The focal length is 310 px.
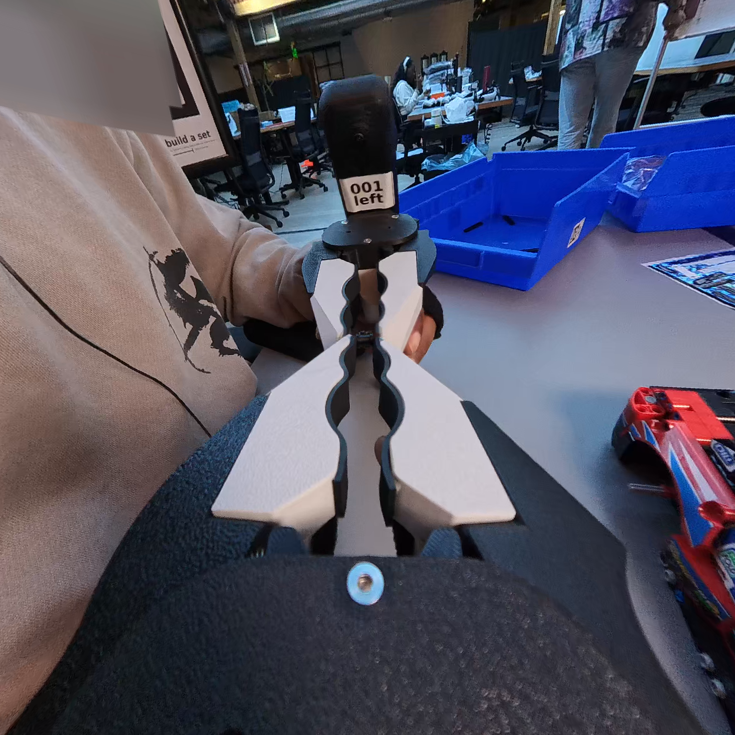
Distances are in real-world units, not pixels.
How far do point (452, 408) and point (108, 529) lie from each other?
197mm

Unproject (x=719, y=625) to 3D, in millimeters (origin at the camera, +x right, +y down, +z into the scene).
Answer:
(153, 112, 134)

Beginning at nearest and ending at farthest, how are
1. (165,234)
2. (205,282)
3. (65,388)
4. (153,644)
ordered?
1. (153,644)
2. (65,388)
3. (165,234)
4. (205,282)

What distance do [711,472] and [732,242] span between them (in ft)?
1.490

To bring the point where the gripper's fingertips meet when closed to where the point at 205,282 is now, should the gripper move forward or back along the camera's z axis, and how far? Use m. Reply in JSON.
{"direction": "forward", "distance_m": 0.202}

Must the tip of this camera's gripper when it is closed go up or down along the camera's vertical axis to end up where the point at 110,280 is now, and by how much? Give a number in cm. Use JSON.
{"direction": "up", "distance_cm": 4.4}

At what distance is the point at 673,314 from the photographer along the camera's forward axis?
1.023 ft

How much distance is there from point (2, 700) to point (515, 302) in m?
0.466

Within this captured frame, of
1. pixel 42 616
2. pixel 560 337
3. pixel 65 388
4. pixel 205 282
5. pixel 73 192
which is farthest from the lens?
pixel 205 282

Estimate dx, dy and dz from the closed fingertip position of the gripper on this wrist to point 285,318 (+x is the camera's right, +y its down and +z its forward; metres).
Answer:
(-0.097, -0.043, 0.210)

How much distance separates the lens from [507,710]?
0.038 meters

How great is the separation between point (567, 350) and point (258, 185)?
353.3cm

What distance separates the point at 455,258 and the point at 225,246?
0.288m

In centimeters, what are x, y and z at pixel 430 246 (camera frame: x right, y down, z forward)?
(4.3, -8.3, 21.2)

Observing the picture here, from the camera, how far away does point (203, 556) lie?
0.056 m

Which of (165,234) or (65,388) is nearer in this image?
(65,388)

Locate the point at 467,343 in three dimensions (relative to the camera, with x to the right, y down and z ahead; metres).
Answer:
(0.105, -0.025, 0.324)

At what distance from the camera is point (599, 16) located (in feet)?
5.949

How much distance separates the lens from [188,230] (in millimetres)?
329

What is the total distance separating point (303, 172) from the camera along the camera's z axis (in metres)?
4.682

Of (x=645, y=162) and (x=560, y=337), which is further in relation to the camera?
(x=645, y=162)

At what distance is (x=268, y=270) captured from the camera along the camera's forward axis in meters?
0.352

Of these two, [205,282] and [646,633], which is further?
[205,282]

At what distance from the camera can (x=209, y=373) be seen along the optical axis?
10.33 inches

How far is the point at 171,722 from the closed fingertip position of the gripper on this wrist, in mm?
131

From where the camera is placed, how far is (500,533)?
0.060 meters

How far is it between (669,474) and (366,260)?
0.243 metres
